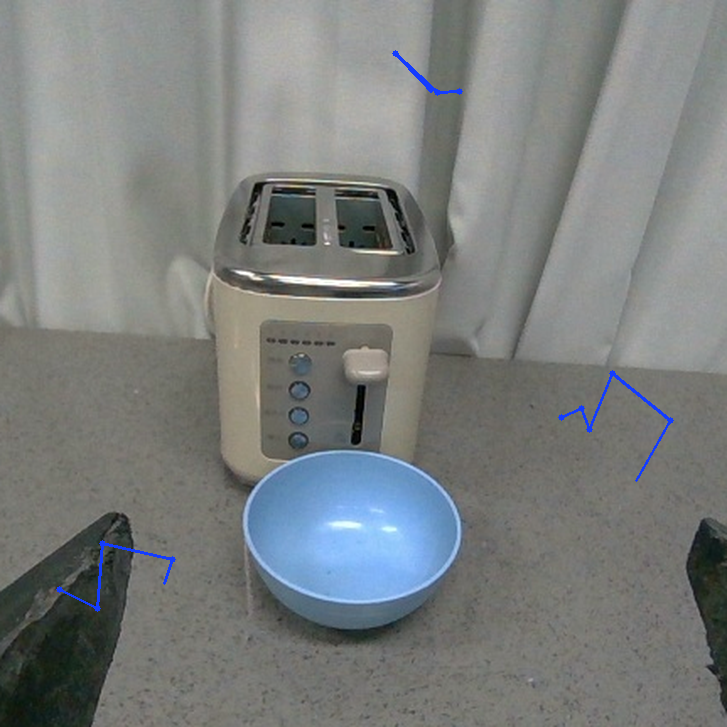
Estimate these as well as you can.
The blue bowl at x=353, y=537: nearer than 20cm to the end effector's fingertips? no
